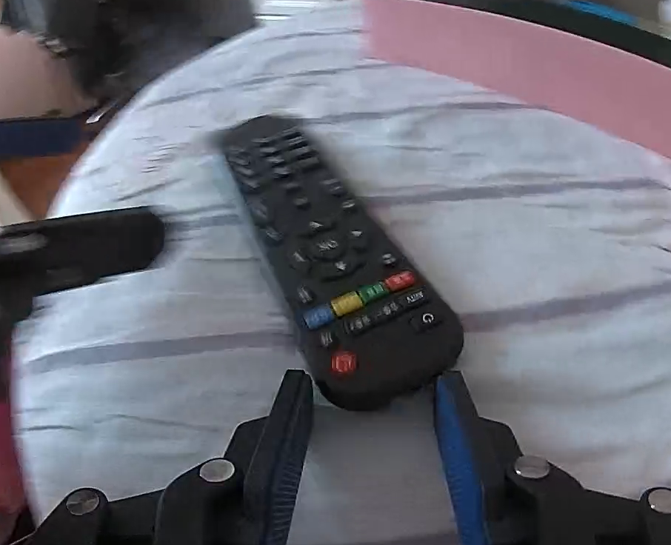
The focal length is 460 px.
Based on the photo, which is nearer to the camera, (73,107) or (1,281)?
(1,281)

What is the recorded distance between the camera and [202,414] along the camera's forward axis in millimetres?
125

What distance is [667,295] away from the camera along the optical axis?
5.01 inches

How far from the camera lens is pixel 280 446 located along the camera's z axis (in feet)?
0.282

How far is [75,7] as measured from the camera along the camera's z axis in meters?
1.224

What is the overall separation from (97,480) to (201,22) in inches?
79.13

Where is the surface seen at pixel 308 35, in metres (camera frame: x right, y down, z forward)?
(-0.022, -0.174, 0.305)

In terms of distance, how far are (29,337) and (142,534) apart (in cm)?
13.2

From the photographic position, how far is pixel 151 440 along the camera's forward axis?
0.121 metres

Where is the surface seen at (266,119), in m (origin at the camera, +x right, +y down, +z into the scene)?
(-0.035, -0.075, 0.215)

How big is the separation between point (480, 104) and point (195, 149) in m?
0.147

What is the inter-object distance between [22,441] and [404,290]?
14.4 centimetres

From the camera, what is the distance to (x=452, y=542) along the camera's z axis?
0.093 meters

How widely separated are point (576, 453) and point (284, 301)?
0.319ft

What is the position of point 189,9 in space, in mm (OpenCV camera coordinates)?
(-635, -1099, 1625)

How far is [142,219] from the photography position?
11.4 cm

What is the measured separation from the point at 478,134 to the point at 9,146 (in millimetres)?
213

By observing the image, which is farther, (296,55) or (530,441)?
(296,55)

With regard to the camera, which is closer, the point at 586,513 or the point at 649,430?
the point at 586,513

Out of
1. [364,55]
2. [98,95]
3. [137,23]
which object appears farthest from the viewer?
[98,95]

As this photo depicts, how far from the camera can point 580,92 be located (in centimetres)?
19.2

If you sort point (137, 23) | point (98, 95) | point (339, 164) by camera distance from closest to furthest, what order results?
1. point (339, 164)
2. point (137, 23)
3. point (98, 95)

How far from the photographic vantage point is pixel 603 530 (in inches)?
2.33
